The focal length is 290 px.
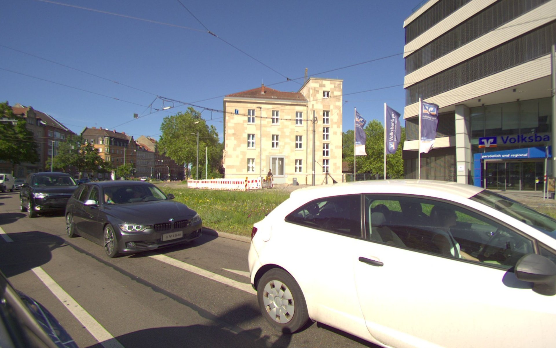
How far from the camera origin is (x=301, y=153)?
143 ft

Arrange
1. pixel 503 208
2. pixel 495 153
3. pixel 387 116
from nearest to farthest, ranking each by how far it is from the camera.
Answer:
1. pixel 503 208
2. pixel 387 116
3. pixel 495 153

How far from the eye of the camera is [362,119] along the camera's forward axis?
24.8 metres

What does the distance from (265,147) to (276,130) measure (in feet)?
9.76

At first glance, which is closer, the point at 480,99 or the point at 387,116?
the point at 387,116

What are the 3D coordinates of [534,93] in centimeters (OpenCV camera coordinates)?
(2220, -658, 2464)

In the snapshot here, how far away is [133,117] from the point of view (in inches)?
826

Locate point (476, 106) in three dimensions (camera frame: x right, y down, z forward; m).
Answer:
(20.47, -6.49, 29.14)

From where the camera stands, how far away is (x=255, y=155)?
42.2 meters

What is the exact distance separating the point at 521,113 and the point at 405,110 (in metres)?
10.9

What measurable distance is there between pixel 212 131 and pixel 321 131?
114ft

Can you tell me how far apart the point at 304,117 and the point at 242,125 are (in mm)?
9509

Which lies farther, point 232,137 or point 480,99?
point 232,137

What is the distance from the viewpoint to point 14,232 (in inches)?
317

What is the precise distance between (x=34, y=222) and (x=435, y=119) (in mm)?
23900

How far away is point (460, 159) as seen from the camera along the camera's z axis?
28.4 m

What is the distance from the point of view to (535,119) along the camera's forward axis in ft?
86.2

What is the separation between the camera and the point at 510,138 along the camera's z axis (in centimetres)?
2731

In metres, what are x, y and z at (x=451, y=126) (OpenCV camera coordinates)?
(19.06, -4.82, 30.99)

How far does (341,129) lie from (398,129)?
20116 mm

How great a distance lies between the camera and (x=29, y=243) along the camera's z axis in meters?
6.69

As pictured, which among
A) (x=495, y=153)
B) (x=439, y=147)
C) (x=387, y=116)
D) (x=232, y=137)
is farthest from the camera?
(x=232, y=137)

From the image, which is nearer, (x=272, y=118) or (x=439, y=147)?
(x=439, y=147)
